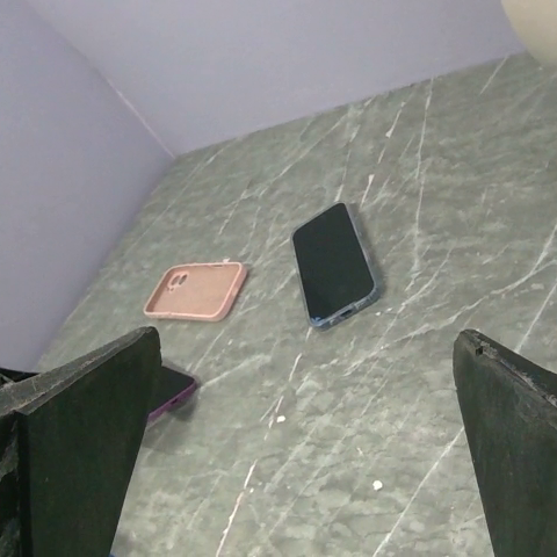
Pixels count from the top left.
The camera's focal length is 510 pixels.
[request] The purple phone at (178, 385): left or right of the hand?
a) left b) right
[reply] a
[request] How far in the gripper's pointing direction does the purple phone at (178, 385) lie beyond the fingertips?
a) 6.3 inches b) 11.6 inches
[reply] a
